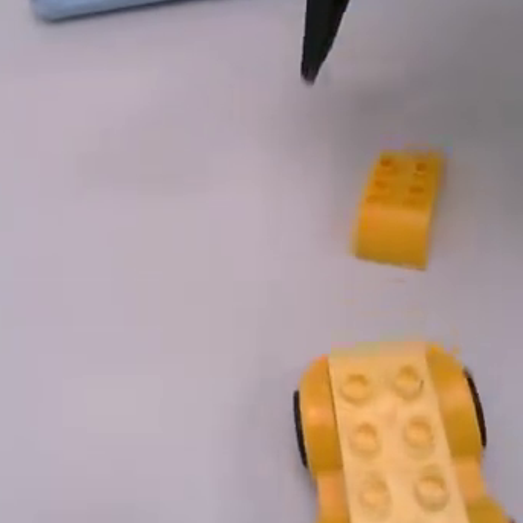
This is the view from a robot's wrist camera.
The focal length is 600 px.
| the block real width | 0.032 m |
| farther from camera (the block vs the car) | the block |
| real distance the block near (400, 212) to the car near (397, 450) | 0.110 m |
